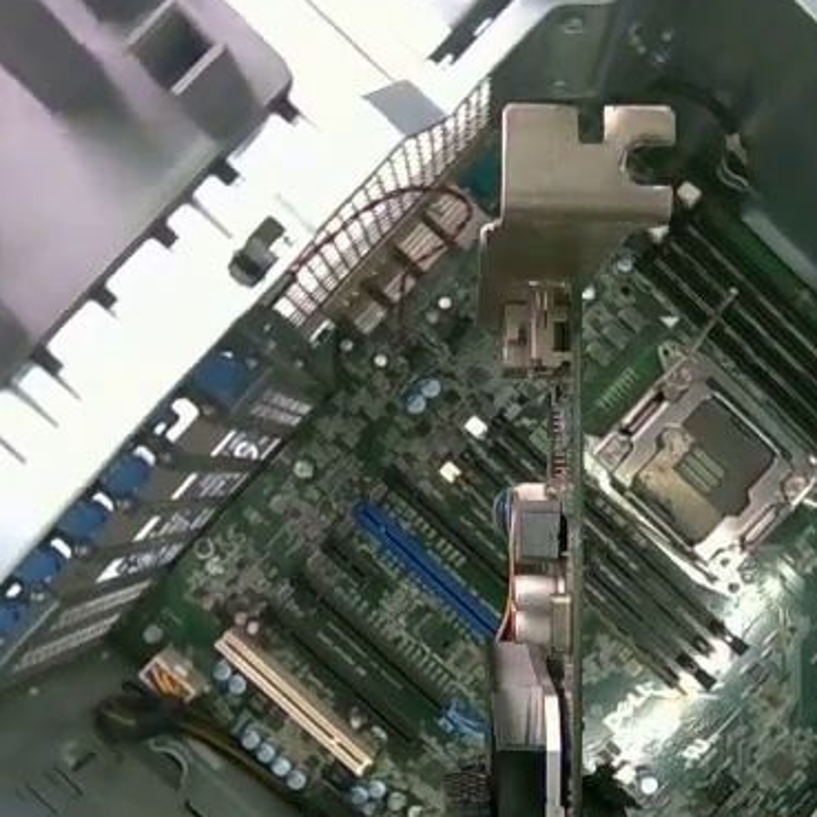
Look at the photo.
| the CPU socket at (694, 461) real width | 82mm |
